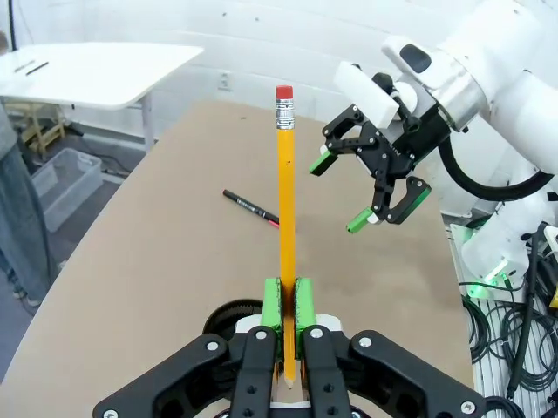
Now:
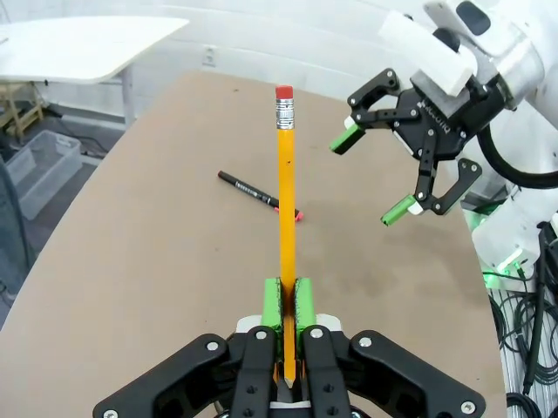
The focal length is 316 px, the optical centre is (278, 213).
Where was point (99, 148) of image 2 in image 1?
[119, 167]
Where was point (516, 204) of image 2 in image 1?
[500, 218]
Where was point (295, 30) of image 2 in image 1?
[304, 57]
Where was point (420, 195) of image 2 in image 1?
[376, 207]
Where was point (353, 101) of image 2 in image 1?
[326, 132]
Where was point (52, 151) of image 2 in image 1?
[74, 168]
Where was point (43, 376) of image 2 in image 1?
[71, 348]
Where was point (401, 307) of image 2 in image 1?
[374, 305]
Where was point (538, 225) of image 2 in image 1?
[522, 238]
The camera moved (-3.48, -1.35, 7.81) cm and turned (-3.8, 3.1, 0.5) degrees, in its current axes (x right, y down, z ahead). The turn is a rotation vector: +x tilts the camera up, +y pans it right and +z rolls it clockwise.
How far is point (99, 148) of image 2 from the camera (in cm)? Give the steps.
Same point in image 1: (119, 167)
Lens distortion: too large to triangulate
Depth ≈ 157.1 cm
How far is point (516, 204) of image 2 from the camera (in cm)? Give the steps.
Same point in image 1: (500, 218)
Lens distortion: too large to triangulate
Depth ≈ 53.0 cm
